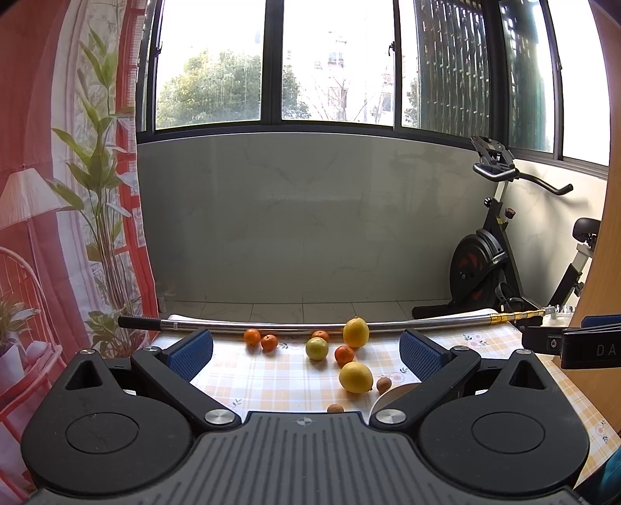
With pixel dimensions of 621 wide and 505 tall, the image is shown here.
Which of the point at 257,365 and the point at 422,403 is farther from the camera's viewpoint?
the point at 257,365

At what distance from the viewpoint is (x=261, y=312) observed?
1.655 m

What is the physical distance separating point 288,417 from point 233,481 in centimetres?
2.2

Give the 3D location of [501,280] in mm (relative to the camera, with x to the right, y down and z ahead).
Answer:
(933, 87, 1149)

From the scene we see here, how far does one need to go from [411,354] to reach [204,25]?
1.985 m

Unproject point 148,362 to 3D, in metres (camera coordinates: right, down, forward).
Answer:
(-0.052, 0.033, 0.083)

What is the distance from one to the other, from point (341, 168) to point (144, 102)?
128.7 cm

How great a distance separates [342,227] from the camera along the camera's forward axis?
1594 millimetres

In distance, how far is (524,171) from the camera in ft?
3.884

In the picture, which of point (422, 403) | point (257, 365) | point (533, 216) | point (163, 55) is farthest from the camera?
point (163, 55)

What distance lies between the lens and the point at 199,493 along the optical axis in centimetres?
3.6

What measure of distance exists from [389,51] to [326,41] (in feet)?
1.262

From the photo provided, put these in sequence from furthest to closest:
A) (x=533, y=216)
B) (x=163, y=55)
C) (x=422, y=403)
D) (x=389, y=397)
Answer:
(x=163, y=55) > (x=533, y=216) > (x=389, y=397) > (x=422, y=403)

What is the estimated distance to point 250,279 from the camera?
1690 mm

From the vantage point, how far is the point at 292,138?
140.9 centimetres

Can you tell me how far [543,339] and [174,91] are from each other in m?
1.927

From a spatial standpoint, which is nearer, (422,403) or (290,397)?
(422,403)

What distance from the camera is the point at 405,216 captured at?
1.582m

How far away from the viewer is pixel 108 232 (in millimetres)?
776

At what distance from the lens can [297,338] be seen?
0.642 metres

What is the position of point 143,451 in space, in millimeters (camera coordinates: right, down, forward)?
(-33, 39, 44)

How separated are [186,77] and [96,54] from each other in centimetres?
98.0

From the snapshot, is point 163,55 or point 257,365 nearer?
point 257,365
